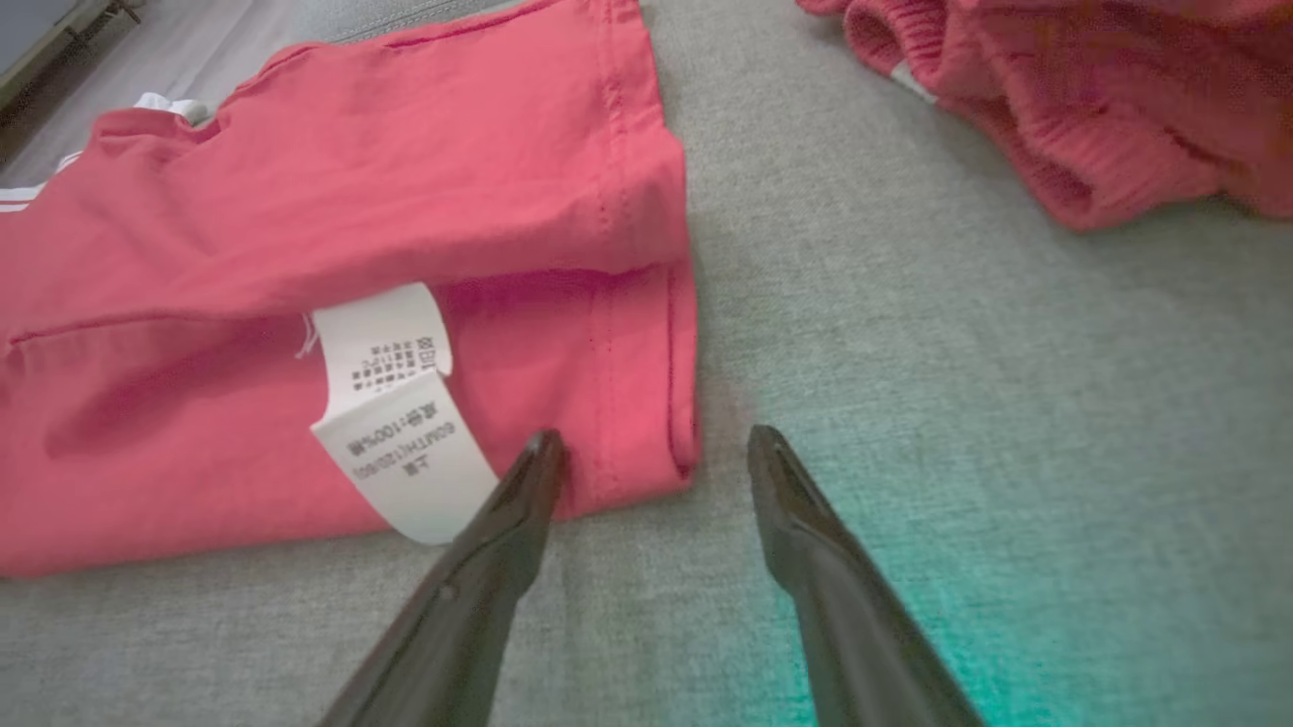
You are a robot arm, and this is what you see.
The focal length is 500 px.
Input: What's the grasp width for the white care label? Tell me briefly.
Output: roughly 2.5 centimeters
Input: Give an estimate of the overall length of the white care label. Tell me briefly.
Output: 5.6 centimeters or so.
Input: Measure the straight-line distance from the white care label to the red garment. Tell me briefly.
Output: That's roughly 14.0 centimeters.
